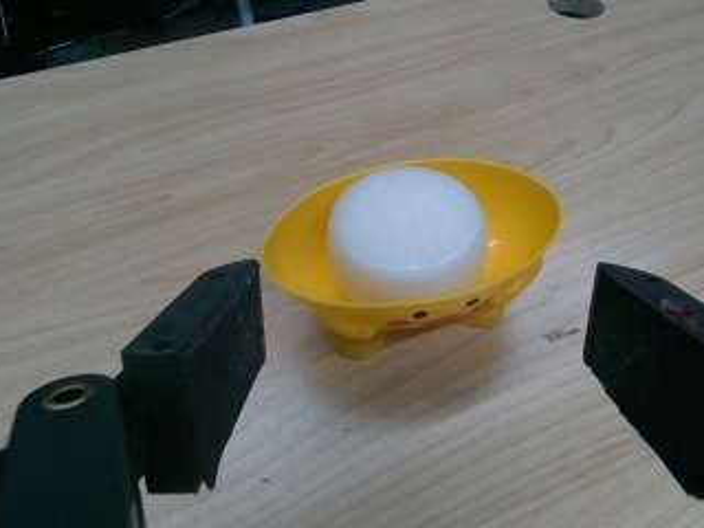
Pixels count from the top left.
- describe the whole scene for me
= A yellow oval dish with little feet and a cartoon face sits on a light wood-grain surface, holding a round white object that looks like a bar of soap. Dark gripper jaws come in from the left and right edges. There's a round hole in the surface near the top right and a dark area beyond its far edge.
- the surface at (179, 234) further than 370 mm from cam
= No.
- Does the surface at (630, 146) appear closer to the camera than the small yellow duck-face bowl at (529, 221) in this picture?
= No.
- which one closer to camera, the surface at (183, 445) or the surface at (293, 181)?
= surface at (183, 445)
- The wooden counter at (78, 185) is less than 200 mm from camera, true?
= No.
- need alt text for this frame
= A yellow cartoon-faced dish holding a round white block on a light wood-grain table, between two dark gripper jaws.
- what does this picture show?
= It shows a robot gripper's view of a round white item in a yellow footed dish on a wood-grain tabletop.
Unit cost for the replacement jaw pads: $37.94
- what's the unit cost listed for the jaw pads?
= The jaw pads are listed at $37.94 per unit.
